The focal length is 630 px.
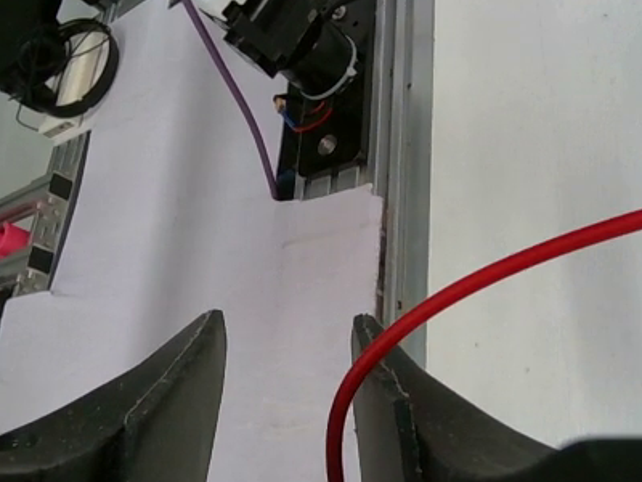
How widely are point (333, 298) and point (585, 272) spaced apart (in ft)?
0.62

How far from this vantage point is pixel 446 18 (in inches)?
20.77

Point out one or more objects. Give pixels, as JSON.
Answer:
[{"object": "thin red cable", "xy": [572, 241]}]

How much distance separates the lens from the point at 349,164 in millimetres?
532

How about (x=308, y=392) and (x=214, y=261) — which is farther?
(x=214, y=261)

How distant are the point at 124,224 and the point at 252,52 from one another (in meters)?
0.33

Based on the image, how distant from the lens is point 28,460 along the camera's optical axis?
6.1 cm

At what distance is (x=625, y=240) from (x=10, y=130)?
100.32 inches

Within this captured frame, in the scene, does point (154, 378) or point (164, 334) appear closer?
point (154, 378)

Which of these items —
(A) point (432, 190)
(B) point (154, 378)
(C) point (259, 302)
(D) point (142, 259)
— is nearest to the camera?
(B) point (154, 378)

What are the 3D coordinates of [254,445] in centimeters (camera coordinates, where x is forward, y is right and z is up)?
(48.5, -5.2, -16.0)

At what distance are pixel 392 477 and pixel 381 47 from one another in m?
0.53

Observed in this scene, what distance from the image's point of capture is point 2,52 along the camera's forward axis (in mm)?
1440

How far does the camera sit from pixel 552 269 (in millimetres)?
388

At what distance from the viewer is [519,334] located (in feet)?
1.26

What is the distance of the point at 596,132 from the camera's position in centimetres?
40.5

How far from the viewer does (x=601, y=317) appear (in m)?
0.36

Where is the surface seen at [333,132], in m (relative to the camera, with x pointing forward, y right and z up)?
(0.552, 0.010, 0.094)
